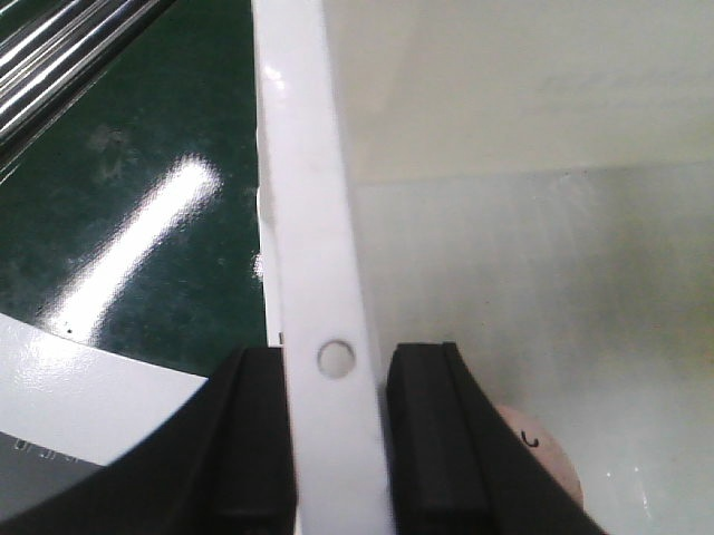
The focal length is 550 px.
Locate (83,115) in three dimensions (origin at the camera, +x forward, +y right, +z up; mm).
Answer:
(466, -217, 107)

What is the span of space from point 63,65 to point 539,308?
44.1 cm

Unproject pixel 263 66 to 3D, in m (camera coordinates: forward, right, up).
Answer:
(0.114, -0.016, 0.036)

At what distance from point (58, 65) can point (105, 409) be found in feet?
1.050

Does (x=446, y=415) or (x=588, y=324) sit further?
(x=588, y=324)

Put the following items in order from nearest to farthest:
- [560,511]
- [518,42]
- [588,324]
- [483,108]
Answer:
[560,511] → [518,42] → [483,108] → [588,324]

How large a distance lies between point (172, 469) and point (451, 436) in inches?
1.55

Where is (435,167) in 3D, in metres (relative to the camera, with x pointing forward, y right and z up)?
(0.351, 0.060, 0.048)

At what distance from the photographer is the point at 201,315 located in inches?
15.52

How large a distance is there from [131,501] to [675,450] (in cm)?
34.7

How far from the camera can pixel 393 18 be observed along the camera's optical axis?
0.214m

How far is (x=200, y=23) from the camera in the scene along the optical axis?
0.516 meters

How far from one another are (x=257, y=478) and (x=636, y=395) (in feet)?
1.061

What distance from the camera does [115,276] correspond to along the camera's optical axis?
401mm

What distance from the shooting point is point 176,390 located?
0.333 meters

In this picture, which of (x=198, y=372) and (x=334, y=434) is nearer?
(x=334, y=434)

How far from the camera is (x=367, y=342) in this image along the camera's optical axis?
0.091 meters

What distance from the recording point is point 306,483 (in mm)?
81

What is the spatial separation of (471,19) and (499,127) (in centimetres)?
10.3

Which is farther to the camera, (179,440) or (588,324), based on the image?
(588,324)

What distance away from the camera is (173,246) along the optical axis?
41.4cm

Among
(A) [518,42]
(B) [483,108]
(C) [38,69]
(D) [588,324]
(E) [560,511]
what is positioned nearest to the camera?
(E) [560,511]

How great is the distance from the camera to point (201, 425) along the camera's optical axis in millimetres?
82
